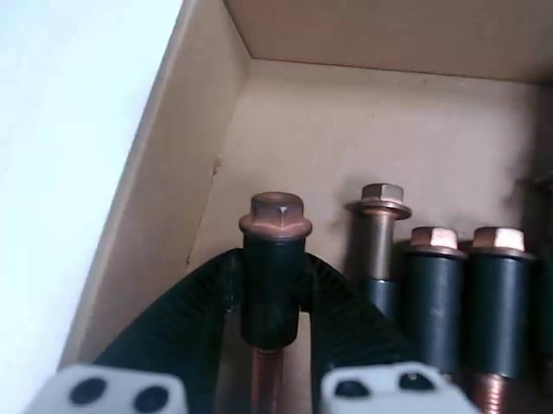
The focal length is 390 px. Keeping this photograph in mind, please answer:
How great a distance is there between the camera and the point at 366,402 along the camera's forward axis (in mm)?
73

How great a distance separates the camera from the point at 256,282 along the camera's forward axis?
12.0cm

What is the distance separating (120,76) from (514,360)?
215 millimetres

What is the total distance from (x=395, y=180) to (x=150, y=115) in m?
0.096

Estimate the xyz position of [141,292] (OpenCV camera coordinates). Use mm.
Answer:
(-51, 30, 137)

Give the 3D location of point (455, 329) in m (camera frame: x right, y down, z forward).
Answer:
(0.054, 0.039, 0.124)

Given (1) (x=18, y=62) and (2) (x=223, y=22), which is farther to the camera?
(1) (x=18, y=62)

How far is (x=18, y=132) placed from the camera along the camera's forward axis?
209 mm

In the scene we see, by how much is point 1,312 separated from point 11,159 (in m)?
0.080

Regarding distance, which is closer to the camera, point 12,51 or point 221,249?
point 221,249

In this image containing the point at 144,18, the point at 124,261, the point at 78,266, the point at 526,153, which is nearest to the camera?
the point at 124,261

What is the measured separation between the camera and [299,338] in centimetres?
14.5

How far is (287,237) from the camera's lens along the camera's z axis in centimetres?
11.5

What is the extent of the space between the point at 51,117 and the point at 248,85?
10.9cm

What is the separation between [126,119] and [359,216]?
12.7cm

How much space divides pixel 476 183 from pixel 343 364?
101 mm

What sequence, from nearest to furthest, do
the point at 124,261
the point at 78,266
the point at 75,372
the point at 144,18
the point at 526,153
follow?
1. the point at 75,372
2. the point at 124,261
3. the point at 526,153
4. the point at 78,266
5. the point at 144,18

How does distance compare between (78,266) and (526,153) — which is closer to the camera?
(526,153)

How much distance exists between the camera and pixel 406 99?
0.554 ft

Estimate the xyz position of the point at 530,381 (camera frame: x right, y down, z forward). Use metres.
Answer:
(0.079, 0.056, 0.126)

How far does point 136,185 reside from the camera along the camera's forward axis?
0.128m

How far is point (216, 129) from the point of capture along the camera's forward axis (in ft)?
0.568

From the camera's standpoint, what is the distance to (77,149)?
198 millimetres
